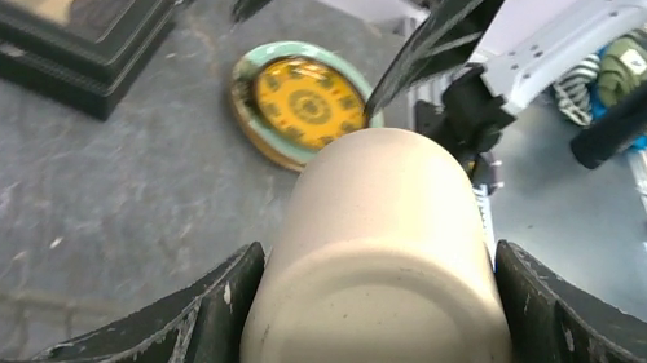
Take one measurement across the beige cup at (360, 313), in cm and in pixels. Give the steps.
Physical size: about 5.5 cm
Opposite edges: (243, 343), (493, 281)
Apparent size = sqrt((493 - 243)^2 + (343 - 281)^2) = 258 px
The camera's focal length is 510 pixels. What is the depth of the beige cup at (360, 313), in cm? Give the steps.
Depth = focal length * physical size / apparent size = 510 * 5.5 / 258 = 10.9 cm
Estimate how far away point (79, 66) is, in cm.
46.1
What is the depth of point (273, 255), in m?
0.121
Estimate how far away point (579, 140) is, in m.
0.900
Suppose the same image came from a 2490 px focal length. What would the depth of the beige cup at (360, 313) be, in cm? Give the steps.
Depth = focal length * physical size / apparent size = 2490 * 5.5 / 258 = 53.1 cm
